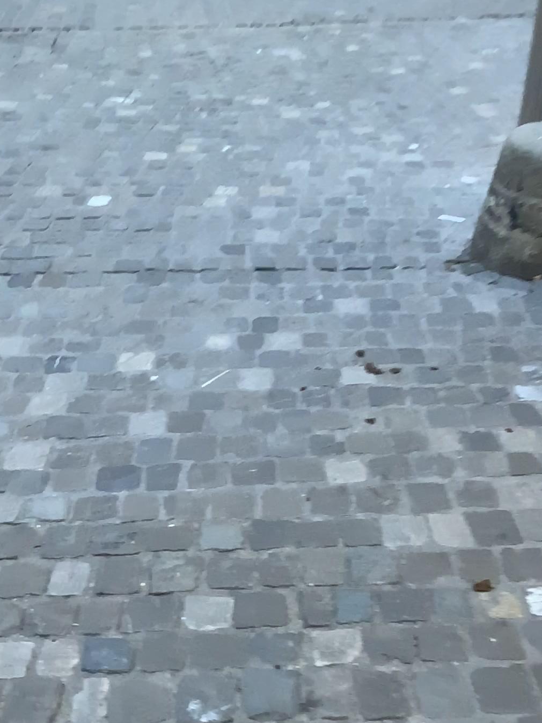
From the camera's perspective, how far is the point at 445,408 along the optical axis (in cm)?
213

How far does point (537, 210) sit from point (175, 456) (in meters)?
1.46

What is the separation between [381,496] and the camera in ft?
6.08

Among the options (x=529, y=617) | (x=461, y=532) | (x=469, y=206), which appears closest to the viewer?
(x=529, y=617)

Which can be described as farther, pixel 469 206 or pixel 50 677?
pixel 469 206

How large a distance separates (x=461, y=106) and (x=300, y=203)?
138 cm

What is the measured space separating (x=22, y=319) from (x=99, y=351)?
1.04ft

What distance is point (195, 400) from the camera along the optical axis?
2182 mm

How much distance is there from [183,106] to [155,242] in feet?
4.86

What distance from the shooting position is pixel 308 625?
1.56 meters

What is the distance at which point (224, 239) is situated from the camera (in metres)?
2.99

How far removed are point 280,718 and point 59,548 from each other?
0.59 m

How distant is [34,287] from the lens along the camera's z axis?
8.88 feet

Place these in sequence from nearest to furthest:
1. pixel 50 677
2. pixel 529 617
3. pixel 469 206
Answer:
pixel 50 677 < pixel 529 617 < pixel 469 206

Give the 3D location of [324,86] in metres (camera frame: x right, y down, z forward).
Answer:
(0.28, -1.43, 4.43)

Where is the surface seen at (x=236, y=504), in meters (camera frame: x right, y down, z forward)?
(-0.07, 0.31, 1.84)

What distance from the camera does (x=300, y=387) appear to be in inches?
87.4

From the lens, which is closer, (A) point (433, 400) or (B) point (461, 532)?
(B) point (461, 532)

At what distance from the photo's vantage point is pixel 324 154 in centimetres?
364

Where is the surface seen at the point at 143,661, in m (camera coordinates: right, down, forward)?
(-0.22, 0.52, 1.49)

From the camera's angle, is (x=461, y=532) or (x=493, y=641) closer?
(x=493, y=641)

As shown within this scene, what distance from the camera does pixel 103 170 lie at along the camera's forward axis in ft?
11.5

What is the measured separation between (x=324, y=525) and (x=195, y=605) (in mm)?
328
